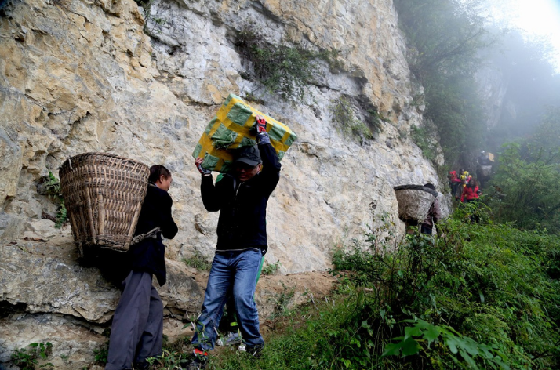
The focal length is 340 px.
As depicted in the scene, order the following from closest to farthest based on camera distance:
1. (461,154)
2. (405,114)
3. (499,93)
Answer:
(405,114), (461,154), (499,93)

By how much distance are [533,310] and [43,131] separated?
200 inches

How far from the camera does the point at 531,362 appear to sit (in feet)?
7.08

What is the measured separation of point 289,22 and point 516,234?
625 centimetres

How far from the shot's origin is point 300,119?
7.45 m

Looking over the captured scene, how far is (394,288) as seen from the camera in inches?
109

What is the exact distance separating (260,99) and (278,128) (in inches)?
149

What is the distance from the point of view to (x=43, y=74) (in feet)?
12.5

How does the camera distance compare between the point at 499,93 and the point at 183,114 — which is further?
the point at 499,93

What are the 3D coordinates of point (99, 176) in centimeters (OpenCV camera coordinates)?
(-134, -6, 254)

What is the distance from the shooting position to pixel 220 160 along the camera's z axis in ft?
10.8

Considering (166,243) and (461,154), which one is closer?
(166,243)

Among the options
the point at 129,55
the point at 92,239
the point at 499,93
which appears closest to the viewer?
the point at 92,239

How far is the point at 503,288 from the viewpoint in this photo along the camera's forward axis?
3.04m

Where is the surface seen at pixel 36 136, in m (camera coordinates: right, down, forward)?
(-2.53, -0.51, 3.55)

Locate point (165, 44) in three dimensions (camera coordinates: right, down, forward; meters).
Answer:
(-1.98, -2.44, 5.93)

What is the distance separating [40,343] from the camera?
8.22ft

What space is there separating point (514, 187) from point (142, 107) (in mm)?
9779

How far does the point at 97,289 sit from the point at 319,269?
12.8 ft

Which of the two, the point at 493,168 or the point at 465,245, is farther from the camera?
the point at 493,168

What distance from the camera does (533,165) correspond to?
32.6 ft

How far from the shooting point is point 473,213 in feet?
13.3

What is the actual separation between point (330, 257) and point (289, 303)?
2425mm
